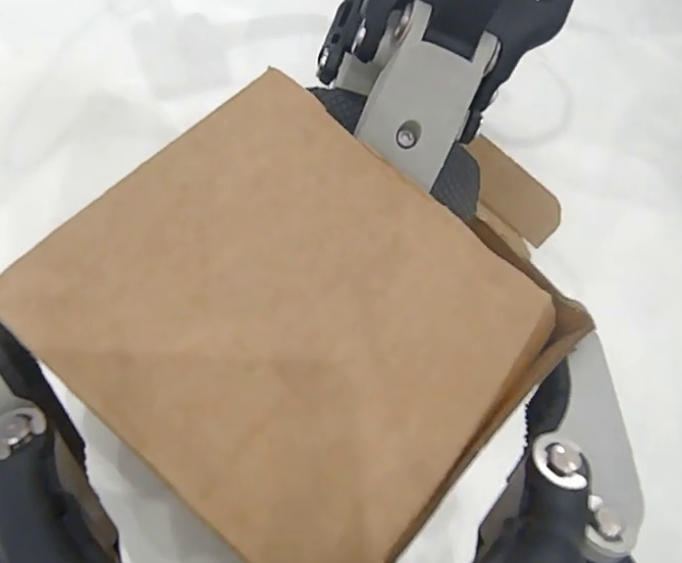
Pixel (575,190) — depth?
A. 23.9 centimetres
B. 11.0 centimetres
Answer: A. 23.9 centimetres
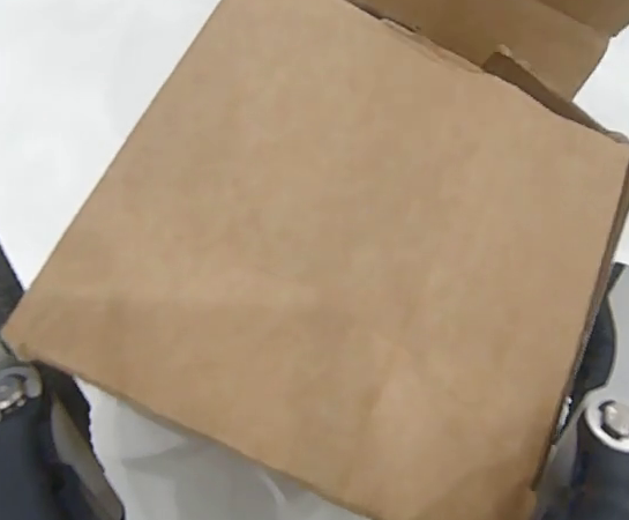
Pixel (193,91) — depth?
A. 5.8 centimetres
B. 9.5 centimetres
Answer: B. 9.5 centimetres
